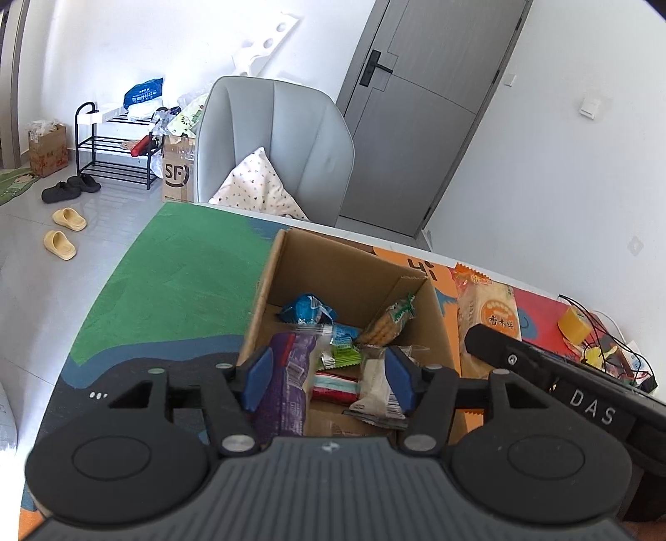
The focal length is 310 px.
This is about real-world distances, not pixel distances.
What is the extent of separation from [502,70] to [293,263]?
198.8cm

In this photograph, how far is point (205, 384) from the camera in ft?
0.279

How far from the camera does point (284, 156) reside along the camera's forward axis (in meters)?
0.819

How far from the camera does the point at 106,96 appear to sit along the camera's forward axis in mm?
1364

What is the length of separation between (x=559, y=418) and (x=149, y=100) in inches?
80.10

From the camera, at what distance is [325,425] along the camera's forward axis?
246mm

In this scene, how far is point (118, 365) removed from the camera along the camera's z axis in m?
0.224

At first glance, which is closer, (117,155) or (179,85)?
(179,85)

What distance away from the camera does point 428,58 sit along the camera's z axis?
138.3 cm

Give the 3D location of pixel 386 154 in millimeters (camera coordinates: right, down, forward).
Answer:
(358, -774, 1794)

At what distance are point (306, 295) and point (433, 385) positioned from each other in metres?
0.232

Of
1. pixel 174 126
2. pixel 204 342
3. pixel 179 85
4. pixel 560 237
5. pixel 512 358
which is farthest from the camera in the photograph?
pixel 179 85

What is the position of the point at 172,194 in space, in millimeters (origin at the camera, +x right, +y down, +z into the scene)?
(-891, -480, 1565)

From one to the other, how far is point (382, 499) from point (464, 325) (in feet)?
0.512

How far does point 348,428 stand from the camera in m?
0.249

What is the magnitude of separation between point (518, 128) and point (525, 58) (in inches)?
19.64

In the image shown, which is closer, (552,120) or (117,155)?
(552,120)

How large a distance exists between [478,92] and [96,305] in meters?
2.071

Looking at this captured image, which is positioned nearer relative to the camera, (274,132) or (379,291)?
(379,291)

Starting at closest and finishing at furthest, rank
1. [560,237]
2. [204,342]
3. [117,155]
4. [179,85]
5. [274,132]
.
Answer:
[204,342]
[274,132]
[560,237]
[179,85]
[117,155]

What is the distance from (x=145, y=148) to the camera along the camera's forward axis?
145.9 cm

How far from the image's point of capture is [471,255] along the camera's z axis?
1.552m

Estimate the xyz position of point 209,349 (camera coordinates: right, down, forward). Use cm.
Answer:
(-11.4, 6.7, 27.5)
